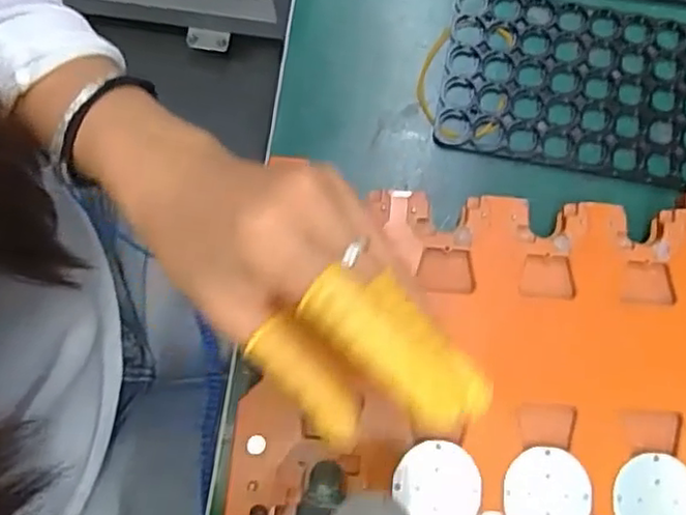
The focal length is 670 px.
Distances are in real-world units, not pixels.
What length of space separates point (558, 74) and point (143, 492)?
15.78 inches

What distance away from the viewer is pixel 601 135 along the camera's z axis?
359mm

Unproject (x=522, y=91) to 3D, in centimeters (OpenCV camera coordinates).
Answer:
(10.2, -9.4, 36.1)

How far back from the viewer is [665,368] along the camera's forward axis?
319 millimetres

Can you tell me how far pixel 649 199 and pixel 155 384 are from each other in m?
0.37

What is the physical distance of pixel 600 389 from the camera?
0.32m

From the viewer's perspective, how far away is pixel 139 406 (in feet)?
1.74

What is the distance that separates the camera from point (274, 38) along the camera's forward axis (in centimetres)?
100.5

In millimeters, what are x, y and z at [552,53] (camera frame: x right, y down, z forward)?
(121, -118, 363)

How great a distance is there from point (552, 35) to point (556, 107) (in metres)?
0.04

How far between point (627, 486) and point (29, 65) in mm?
334

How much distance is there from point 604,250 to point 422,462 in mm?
133

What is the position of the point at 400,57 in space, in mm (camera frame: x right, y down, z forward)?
(33, -115, 368)

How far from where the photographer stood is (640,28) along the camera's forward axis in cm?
36.3

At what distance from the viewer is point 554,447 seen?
0.32 metres

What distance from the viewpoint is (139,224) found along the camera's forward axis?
0.933 feet

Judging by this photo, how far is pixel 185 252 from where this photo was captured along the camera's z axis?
263mm

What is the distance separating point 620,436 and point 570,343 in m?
0.05
